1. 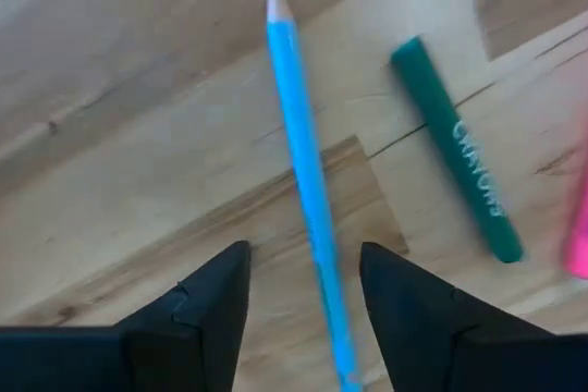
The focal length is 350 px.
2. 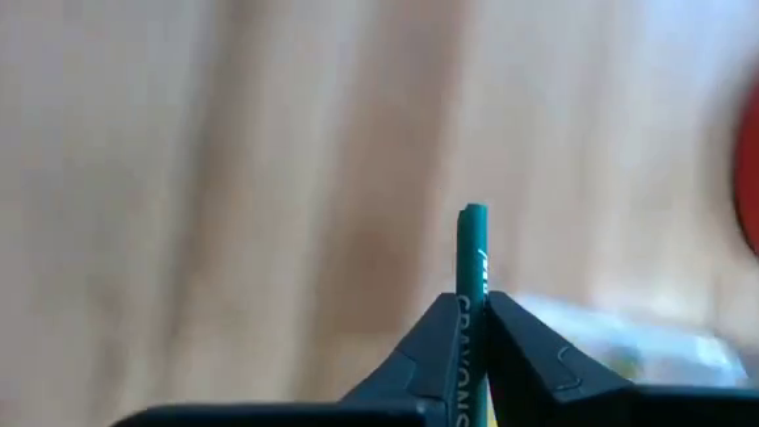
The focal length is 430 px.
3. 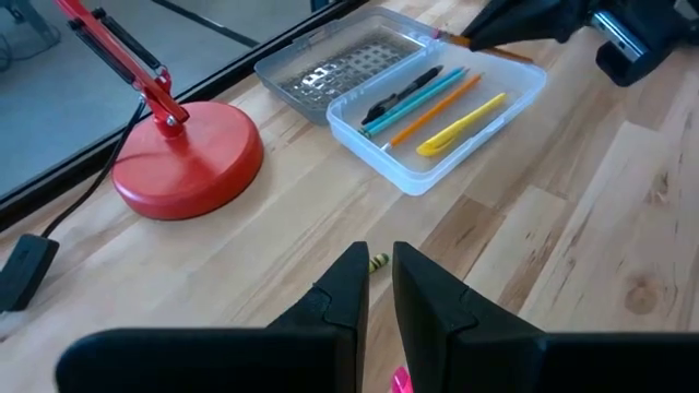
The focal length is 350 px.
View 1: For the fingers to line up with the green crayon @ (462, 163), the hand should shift 4.0 centimetres right.
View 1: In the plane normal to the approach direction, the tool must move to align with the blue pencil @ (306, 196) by 0.2 centimetres left and 2.3 centimetres up.
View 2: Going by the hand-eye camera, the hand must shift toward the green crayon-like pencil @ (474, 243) up.
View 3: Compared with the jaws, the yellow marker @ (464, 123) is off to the right.
